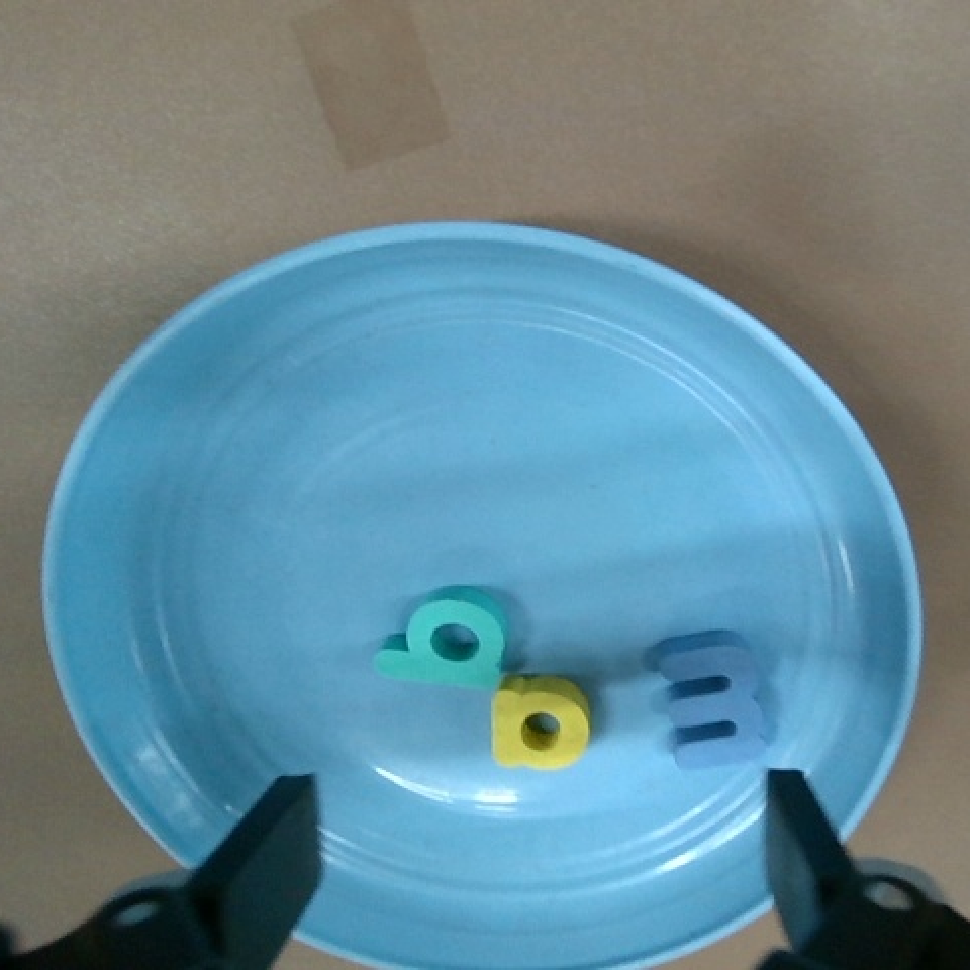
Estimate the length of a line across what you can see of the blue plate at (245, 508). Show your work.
Physical span ≈ 19.3 cm
Edges: (43, 597), (918, 597)
Span in pixels = 918 - 43 = 875 px
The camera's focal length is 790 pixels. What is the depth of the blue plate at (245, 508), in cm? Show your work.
Distance from the camera = focal length × physical span / span in pixels = 790 × 19.3 / 875 = 17.4 cm
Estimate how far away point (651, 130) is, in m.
0.161
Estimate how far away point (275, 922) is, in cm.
13.0
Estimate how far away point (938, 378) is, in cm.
17.8
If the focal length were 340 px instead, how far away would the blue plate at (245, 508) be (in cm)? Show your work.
Distance from the camera = focal length × physical span / span in pixels = 340 × 19.3 / 875 = 7.5 cm
